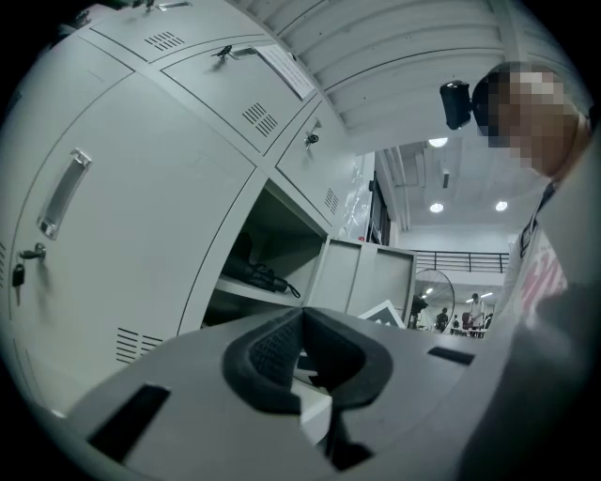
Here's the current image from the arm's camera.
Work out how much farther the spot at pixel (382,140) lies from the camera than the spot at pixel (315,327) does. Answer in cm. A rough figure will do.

about 102cm

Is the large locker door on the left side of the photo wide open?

No, the large door on the left is closed.

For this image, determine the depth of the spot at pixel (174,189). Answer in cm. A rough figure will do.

about 14cm

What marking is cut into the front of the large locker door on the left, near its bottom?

Rows of short vent slots

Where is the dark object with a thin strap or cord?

It is inside the open locker compartment.

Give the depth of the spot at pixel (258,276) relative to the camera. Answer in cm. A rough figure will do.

about 38cm

